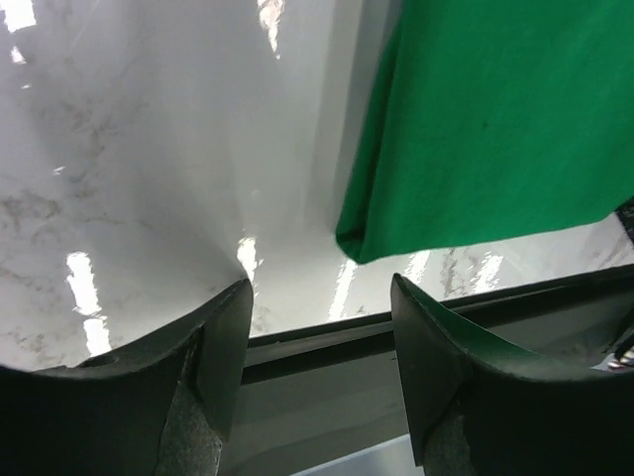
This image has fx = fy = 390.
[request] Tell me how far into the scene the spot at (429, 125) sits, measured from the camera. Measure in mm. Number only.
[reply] 122
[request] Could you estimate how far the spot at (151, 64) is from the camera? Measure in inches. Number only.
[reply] 3.7
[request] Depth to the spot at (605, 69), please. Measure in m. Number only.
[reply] 0.139
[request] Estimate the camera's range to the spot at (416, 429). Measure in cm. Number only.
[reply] 10.7
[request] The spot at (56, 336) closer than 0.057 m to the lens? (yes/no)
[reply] No.
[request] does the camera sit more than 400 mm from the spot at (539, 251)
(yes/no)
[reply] No.
